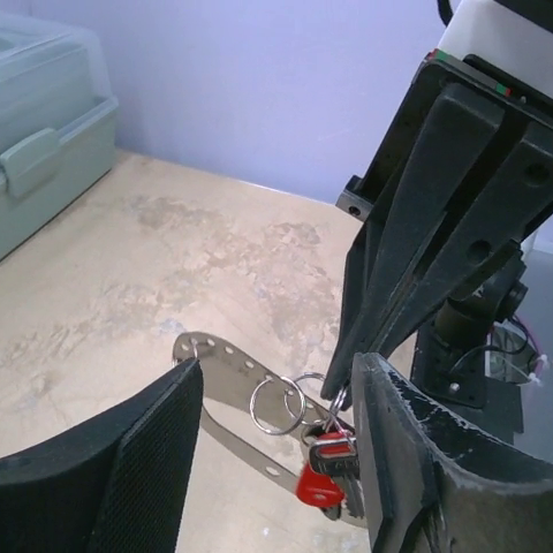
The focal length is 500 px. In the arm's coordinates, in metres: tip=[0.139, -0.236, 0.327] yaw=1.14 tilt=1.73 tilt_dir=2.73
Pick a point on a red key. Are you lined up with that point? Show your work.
Red key: at (318, 492)
Where the gripper would land, going straight down: below the picture
Gap right in the picture ~ 0.021 m
Gap up in the picture ~ 0.003 m
Picture right, in the arm's axes = (cos(yaw), sin(yaw)) = (cos(1.14), sin(1.14)) = (0.418, 0.909)
Picture up, in the arm's axes = (-sin(yaw), cos(yaw)) = (-0.909, 0.418)
Move = gap right * picture right + gap up * picture up = 0.021 * (0.418, 0.909) + 0.003 * (-0.909, 0.418) = (0.006, 0.020) m
Target = tip + move = (0.139, -0.236) + (0.006, 0.020) = (0.145, -0.216) m
Length of the move = sqrt(0.006**2 + 0.020**2) = 0.021 m
Lined up (within 0.02 m)? 0.021 >= 0.02, so no
